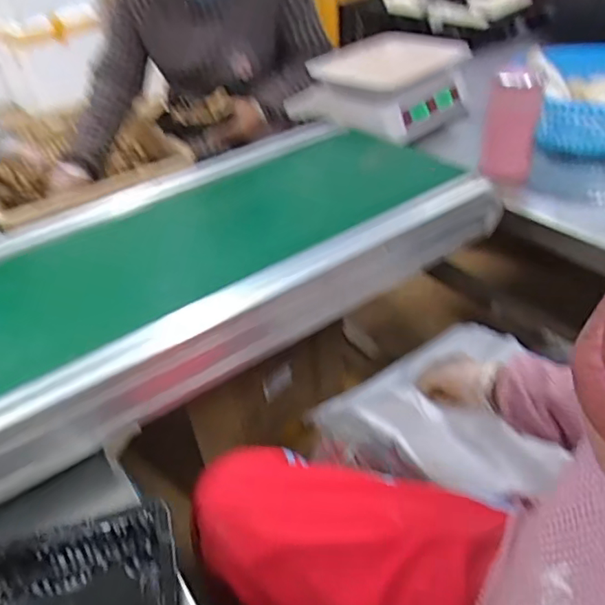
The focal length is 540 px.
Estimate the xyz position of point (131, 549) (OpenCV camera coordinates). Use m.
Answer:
(-0.153, 0.221, 0.478)

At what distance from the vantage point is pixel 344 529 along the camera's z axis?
1.530 ft

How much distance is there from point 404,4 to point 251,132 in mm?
681

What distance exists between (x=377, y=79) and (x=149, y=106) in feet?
1.813

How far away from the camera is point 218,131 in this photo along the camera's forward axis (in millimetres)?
1176

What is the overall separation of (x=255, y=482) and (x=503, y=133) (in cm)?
59.2

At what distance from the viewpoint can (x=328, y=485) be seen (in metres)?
0.505

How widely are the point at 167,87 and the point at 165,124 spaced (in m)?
0.085

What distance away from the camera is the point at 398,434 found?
2.246 feet

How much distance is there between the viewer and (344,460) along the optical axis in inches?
29.58

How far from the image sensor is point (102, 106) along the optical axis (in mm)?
1183

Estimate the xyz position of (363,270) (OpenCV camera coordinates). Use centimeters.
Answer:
(7.3, -3.8, 64.4)

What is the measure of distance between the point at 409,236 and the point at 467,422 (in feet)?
0.801

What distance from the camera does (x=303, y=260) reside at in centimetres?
60.2

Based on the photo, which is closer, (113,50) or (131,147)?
(113,50)

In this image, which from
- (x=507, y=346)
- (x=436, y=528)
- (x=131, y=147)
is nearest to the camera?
(x=436, y=528)

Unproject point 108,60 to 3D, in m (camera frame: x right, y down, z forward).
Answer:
(-0.435, -0.543, 1.204)

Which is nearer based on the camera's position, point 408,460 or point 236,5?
point 408,460

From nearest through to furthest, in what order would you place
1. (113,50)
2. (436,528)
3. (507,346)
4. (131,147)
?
(436,528), (507,346), (113,50), (131,147)

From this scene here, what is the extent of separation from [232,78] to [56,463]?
945 millimetres

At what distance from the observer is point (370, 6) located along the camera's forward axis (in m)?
1.578

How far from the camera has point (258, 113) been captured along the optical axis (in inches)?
44.52

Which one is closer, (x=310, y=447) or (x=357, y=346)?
(x=310, y=447)
